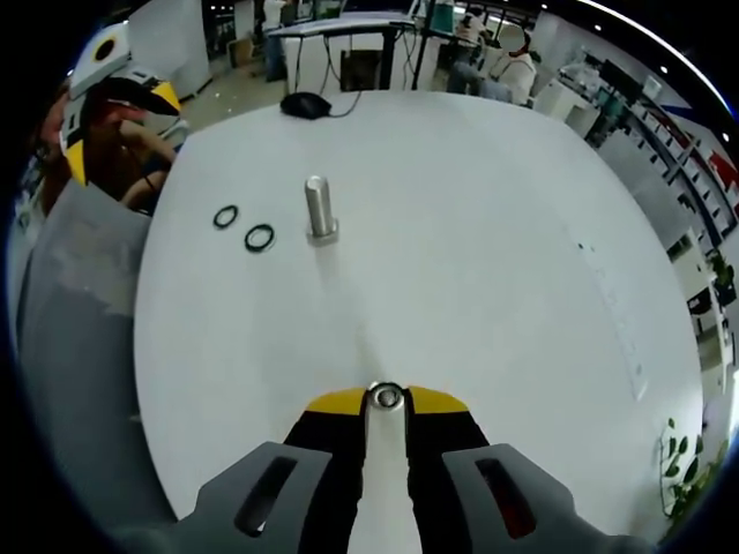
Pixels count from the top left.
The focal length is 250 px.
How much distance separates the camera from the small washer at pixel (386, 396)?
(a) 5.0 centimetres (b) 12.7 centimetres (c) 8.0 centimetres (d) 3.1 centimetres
b
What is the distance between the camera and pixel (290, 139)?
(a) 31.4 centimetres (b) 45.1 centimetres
a
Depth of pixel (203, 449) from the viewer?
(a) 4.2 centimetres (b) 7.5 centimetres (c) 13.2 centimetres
c
